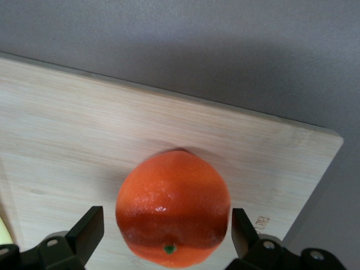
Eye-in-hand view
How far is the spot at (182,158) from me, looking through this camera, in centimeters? 14.3
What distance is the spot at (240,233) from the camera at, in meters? 0.128
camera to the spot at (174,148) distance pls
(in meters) 0.162
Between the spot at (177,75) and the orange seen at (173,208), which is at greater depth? spot at (177,75)
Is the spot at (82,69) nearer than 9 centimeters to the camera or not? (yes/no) no
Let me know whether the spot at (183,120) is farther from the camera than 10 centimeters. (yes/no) yes
